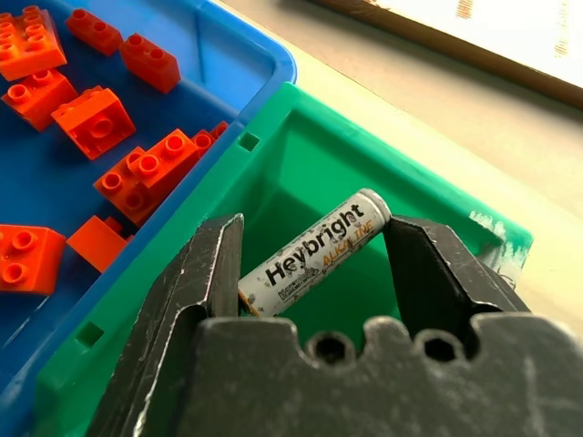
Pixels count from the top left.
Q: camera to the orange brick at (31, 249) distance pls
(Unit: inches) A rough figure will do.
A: Somewhere near 6 in.
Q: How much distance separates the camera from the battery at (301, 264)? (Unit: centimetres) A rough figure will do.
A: Around 10 cm.
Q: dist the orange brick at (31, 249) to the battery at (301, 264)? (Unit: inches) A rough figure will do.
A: Roughly 5 in.
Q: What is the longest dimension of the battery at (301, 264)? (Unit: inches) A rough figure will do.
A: 2 in, roughly.
